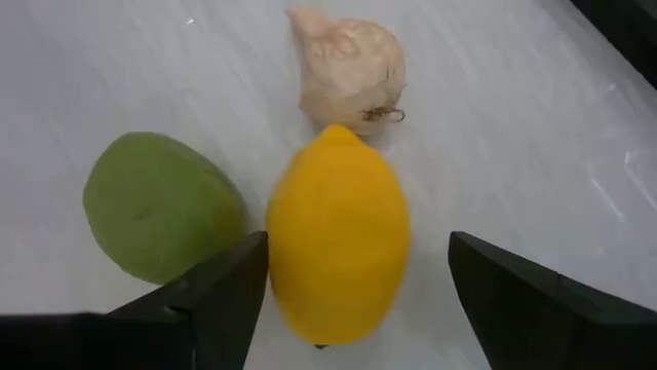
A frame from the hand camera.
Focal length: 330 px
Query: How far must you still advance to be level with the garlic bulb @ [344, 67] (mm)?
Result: about 20 mm
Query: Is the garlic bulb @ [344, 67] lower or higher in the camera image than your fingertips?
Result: higher
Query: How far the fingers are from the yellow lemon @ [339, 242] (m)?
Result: about 0.014 m
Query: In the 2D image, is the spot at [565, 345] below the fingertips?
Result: yes
